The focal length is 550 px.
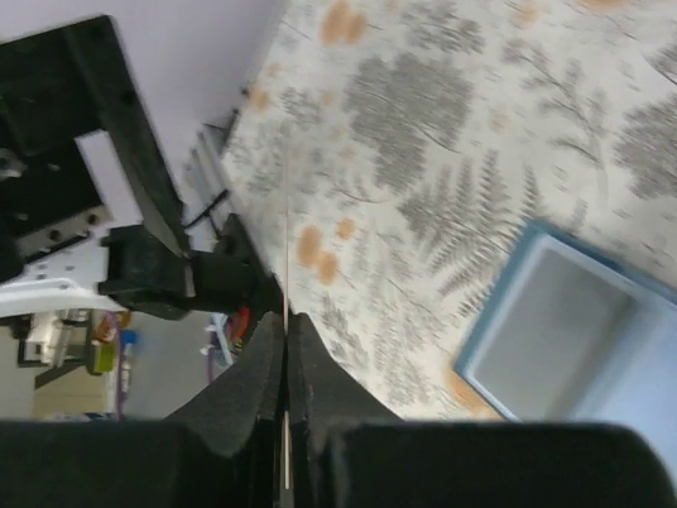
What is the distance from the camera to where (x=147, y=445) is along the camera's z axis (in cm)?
3.2

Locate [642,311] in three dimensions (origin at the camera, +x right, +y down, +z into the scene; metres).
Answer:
(0.137, 0.026, 0.259)

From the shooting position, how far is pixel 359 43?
491 millimetres

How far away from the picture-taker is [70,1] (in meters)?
0.61

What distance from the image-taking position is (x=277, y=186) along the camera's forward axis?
0.57 meters

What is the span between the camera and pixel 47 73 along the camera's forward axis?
0.783 feet

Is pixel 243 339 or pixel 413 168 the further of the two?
pixel 243 339

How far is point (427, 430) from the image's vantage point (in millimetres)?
34

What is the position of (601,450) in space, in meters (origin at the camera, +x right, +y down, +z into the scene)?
(0.016, 0.012, 0.034)

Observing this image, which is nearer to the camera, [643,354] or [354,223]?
[643,354]

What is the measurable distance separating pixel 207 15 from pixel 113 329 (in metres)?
0.58

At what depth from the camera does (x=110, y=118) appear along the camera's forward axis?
0.765 feet

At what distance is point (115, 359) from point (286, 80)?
0.61 metres

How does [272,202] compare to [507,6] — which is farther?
[272,202]

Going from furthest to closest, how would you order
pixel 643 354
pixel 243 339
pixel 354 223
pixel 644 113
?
pixel 243 339, pixel 354 223, pixel 644 113, pixel 643 354

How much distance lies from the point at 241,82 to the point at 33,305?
419 mm

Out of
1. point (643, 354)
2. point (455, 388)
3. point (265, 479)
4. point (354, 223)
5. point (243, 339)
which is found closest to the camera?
point (265, 479)

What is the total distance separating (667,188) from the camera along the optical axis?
0.875 feet

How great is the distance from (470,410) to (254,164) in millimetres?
393

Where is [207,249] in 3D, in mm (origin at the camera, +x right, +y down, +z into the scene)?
(-169, -6, 691)

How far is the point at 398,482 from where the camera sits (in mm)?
32

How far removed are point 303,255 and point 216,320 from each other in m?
0.19

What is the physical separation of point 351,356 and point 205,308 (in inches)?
7.45
